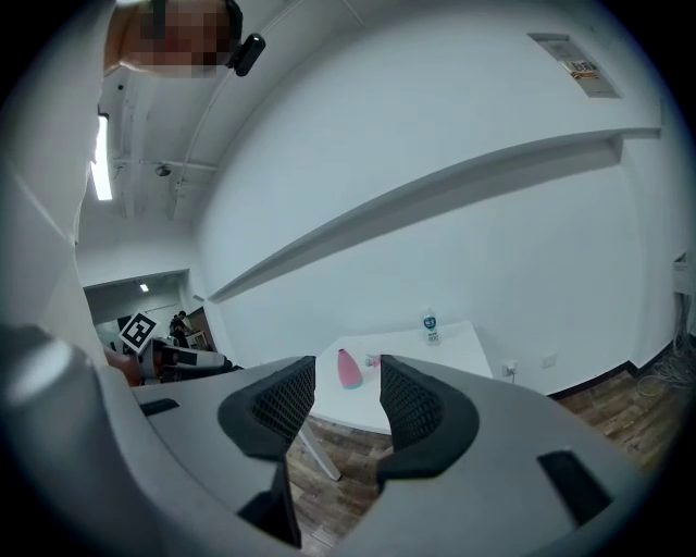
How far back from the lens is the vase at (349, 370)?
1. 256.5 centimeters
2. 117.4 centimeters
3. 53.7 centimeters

3.

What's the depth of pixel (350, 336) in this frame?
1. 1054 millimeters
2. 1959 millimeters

1.

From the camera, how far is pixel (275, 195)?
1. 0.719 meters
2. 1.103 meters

2.

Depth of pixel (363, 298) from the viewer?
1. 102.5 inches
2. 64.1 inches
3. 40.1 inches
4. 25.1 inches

3.

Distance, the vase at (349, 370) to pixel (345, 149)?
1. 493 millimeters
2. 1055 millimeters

2.

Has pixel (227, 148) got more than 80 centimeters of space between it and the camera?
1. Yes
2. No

1.

